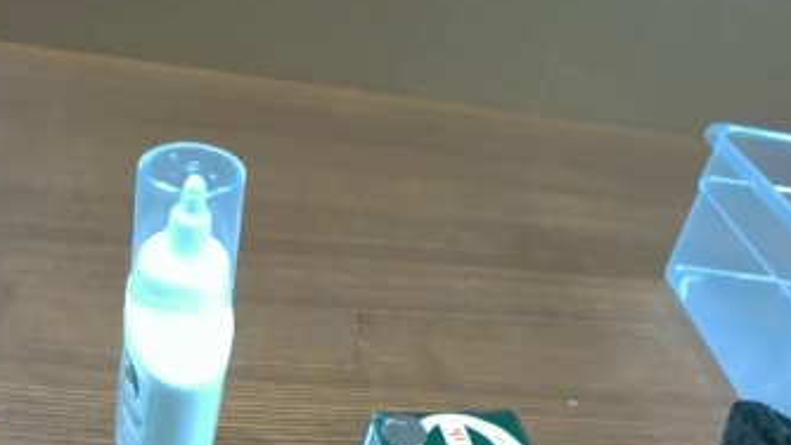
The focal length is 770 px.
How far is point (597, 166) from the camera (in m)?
0.597
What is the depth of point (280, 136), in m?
0.536
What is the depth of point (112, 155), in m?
0.472
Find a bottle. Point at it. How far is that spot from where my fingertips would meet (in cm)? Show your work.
Where the fingertips would meet: at (345, 440), depth ≈ 9.5 cm
Bottle: at (190, 190), depth ≈ 19.6 cm
Ahead = object depth - fingertip depth = 19.6 - 9.5 = 10.1 cm
Right of the fingertips ≈ -4.0 cm
Down from the fingertips ≈ -2.8 cm
Total distance = √(ahead² + right² + down²) = √(10.1² + (-4.0)² + (-2.8)²) = 11.2 cm
